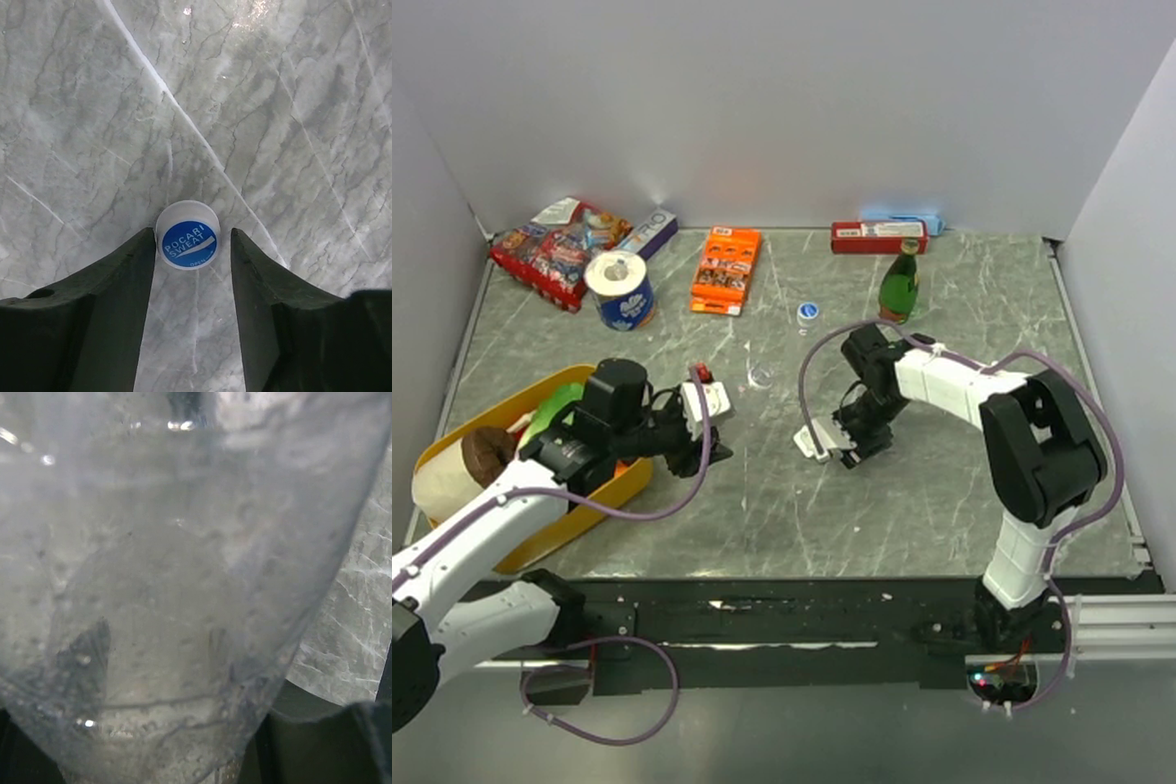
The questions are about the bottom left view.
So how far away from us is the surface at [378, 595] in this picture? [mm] About 295 mm.
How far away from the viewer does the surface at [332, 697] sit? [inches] Approximately 11.0 in.
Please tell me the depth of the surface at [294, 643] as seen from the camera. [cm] That's 29.3 cm.
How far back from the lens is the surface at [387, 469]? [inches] I'd say 12.5 in.
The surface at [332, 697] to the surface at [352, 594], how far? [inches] Around 3.4 in, point to point.
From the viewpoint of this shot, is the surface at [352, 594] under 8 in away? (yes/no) No
